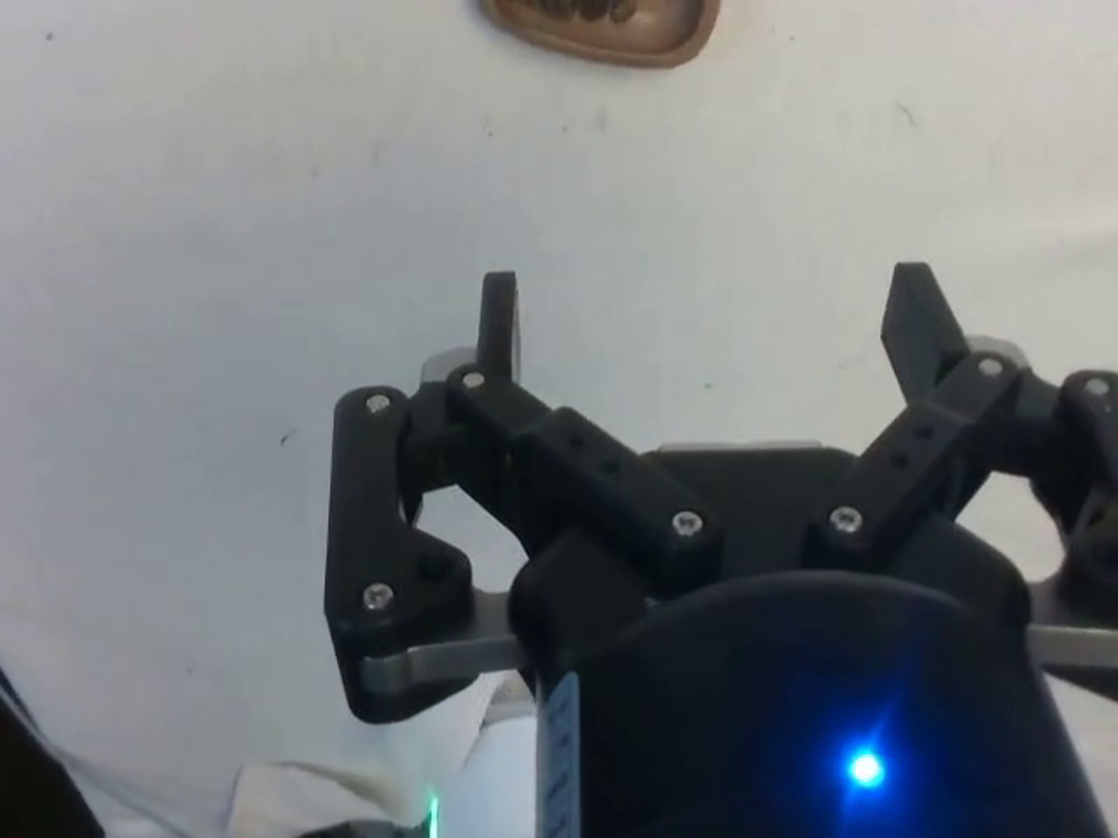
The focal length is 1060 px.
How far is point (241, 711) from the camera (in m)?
0.739
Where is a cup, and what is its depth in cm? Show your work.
Pixel: (603, 27)
Edges: (512, 34), (710, 34)
Size in the image = 710 − 512 = 198 px
Real size ≈ 8.0 cm
Distance from the camera = focal length × real size ÷ size in the image = 1060 × 8.0 ÷ 198 = 42.8 cm
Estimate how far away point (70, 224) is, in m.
0.498
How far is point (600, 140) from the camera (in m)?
0.474
